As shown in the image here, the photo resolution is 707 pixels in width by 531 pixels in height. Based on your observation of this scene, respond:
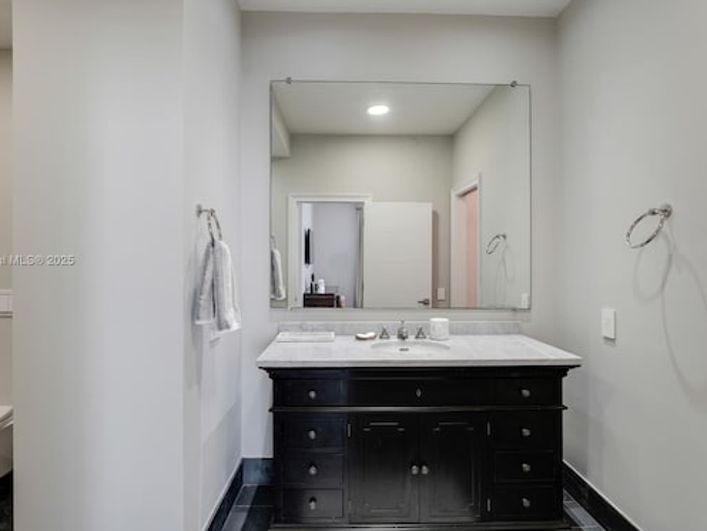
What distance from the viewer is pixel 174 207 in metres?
1.47

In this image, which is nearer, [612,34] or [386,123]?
[612,34]

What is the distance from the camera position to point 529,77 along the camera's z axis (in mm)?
2390

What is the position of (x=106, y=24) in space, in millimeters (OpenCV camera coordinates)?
(-905, -879, 1471)

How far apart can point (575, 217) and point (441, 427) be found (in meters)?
1.34

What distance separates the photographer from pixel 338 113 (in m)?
2.36

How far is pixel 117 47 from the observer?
57.9 inches

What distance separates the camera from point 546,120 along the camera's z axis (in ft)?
7.86

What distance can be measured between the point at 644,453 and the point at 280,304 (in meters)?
1.84

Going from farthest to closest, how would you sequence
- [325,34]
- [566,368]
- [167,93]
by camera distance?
[325,34] > [566,368] > [167,93]

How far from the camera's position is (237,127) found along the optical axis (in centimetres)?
225

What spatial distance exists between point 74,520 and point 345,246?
1660 millimetres

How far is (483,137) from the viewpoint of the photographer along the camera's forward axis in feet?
7.80

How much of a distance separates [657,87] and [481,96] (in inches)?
35.9

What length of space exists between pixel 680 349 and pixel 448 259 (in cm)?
113

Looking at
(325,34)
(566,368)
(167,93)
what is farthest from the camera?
(325,34)

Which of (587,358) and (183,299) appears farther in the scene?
(587,358)

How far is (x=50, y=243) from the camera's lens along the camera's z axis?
58.4 inches

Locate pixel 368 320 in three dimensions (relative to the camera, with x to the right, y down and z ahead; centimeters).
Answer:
(9, 32, 238)

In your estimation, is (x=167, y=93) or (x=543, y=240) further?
(x=543, y=240)

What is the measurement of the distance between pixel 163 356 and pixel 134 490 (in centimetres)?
49

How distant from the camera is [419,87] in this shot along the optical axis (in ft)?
7.74

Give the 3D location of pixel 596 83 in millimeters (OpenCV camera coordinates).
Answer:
(1210, -907, 2043)
